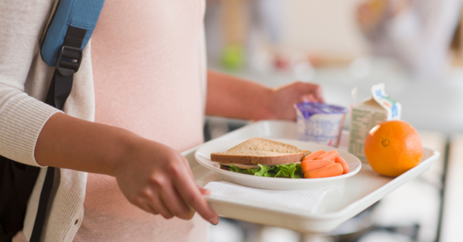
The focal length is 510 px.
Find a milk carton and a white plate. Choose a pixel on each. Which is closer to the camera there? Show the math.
Milk carton: at (371, 117), depth ≈ 79.6 cm
White plate: at (275, 181), depth ≈ 63.1 cm
Comparison: 63.1 < 79.6
Closer to the camera: white plate
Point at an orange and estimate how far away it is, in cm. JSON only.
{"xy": [393, 147], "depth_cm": 71.2}
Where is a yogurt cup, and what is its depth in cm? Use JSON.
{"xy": [320, 122], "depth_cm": 83.3}
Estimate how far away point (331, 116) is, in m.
0.830
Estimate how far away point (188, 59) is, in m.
0.799
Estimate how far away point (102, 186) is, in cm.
71.2
